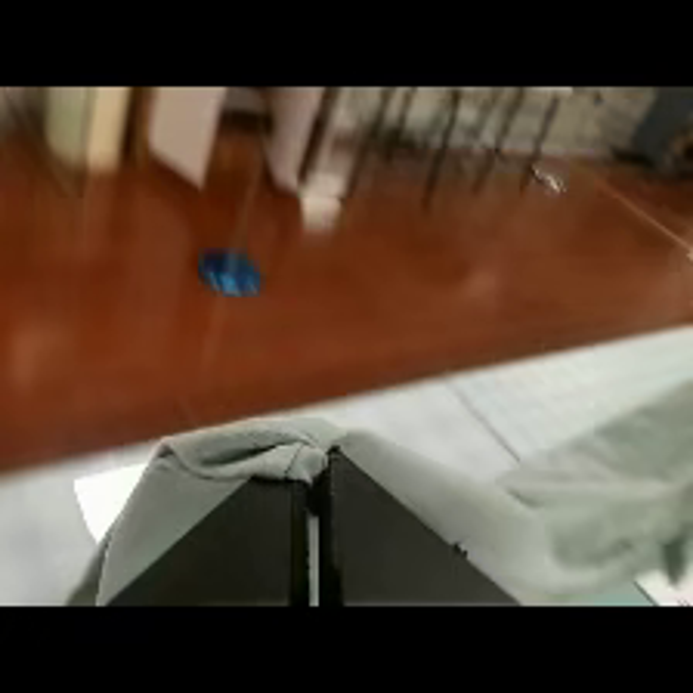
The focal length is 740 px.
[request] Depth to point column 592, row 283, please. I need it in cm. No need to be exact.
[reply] 298 centimeters
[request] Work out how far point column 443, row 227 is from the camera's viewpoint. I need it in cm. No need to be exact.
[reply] 289 centimeters
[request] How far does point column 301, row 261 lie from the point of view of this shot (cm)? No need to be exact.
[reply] 232 centimeters
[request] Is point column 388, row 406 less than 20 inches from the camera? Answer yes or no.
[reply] No
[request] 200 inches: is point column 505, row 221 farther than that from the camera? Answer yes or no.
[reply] No
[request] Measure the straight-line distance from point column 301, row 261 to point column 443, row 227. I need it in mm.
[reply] 812 millimeters
